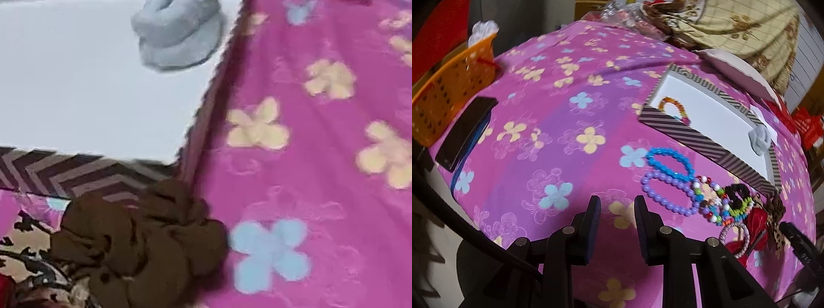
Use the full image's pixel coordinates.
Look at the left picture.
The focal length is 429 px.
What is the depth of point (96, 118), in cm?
24.8
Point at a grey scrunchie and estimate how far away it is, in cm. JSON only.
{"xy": [180, 14], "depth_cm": 23.3}
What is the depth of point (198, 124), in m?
0.192
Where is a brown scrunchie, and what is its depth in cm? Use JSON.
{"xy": [148, 253], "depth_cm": 15.1}
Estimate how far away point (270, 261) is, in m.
0.176
